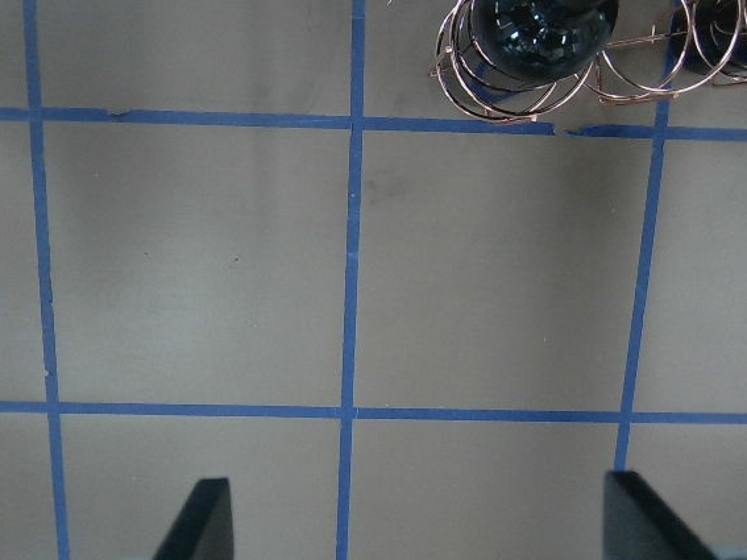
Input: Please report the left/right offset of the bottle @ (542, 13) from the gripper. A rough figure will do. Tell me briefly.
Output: That's 69mm right.
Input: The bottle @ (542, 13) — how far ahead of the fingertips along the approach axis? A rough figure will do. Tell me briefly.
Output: Estimated 139mm.
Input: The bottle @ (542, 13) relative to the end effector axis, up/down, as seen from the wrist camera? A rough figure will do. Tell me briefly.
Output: Offset is 163mm up.
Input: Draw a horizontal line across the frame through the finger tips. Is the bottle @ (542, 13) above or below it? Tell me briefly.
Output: In the frame, the bottle @ (542, 13) is above the finger tips.
